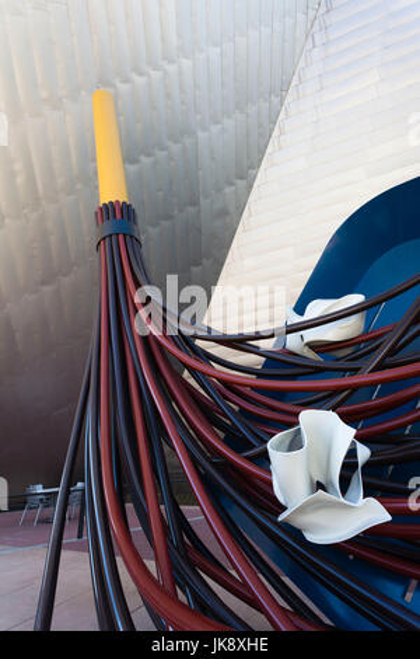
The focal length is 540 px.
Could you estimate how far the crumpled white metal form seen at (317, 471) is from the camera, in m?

around 5.006 m

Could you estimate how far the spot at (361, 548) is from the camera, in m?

around 5.540 m

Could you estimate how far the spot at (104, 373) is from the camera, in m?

around 7.062 m

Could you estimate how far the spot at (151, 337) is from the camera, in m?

around 7.452 m

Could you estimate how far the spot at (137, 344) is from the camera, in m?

around 7.261 m

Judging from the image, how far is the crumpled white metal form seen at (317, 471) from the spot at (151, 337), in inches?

around 128.7 in

